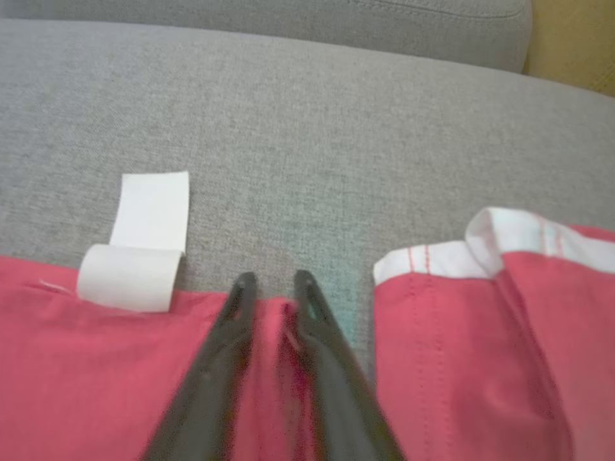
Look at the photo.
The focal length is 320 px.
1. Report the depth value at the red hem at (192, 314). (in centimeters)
9
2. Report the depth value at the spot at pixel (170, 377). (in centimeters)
8
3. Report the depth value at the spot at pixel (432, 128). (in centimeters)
16
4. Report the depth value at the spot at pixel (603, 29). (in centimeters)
29
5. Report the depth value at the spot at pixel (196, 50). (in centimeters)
17
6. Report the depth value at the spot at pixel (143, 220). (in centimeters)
11
